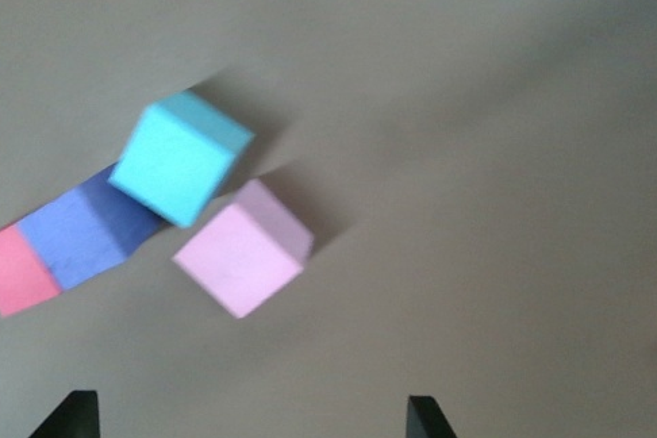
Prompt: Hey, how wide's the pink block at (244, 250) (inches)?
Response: 3.2

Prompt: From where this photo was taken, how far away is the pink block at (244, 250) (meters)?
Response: 0.342

